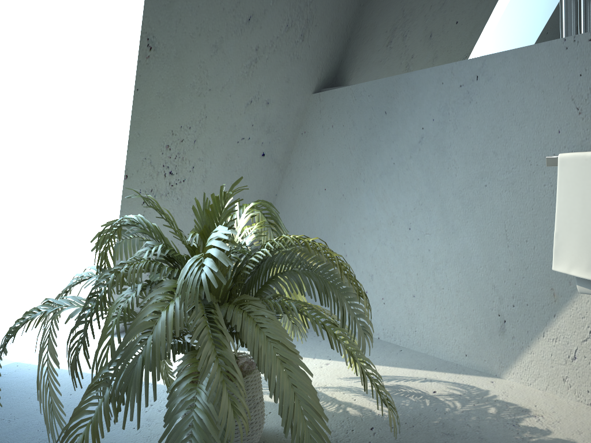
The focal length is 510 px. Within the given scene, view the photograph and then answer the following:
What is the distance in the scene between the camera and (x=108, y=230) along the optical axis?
1605mm

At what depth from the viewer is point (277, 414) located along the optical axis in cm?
189

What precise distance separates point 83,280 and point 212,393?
0.70m

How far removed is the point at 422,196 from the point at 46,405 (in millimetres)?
1598

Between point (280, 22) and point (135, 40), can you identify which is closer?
point (135, 40)

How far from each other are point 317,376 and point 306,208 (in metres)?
0.97

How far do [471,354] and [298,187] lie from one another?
125cm

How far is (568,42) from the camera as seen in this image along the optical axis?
1.61 metres

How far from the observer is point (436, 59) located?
214 cm

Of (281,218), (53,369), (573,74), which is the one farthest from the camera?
(281,218)

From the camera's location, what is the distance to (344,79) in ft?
8.46

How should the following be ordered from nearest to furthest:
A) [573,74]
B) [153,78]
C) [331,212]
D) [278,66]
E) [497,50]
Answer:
1. [573,74]
2. [497,50]
3. [153,78]
4. [278,66]
5. [331,212]

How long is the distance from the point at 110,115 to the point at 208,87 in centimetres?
46

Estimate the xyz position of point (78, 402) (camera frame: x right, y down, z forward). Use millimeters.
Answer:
(-907, 755, 2137)

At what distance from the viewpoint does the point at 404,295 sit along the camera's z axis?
7.64 feet

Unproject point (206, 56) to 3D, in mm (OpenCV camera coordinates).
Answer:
(-367, -686, 2122)

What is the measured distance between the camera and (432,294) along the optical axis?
7.23ft

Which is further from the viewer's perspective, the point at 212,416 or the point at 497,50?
the point at 497,50

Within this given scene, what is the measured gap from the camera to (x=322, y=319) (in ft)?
9.34

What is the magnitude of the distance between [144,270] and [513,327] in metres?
1.37

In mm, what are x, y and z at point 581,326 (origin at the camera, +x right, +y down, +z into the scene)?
(962, 352, 1722)

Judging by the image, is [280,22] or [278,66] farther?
[278,66]

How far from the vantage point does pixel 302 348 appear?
2.49 metres
